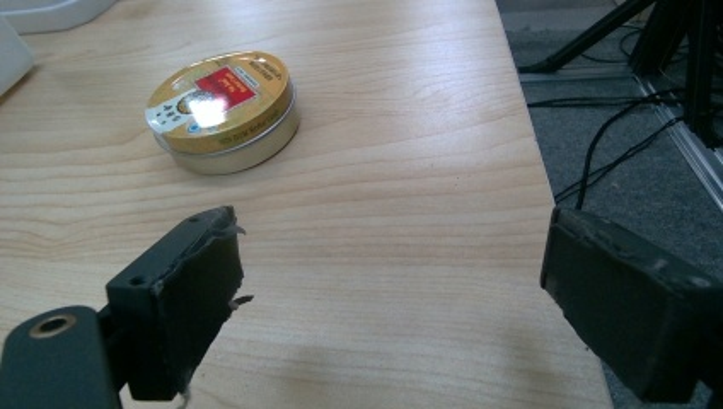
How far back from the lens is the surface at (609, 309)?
2.8 in
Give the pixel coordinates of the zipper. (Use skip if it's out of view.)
skip
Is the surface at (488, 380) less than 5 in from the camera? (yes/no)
yes
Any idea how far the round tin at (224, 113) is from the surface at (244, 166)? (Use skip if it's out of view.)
1.0 in
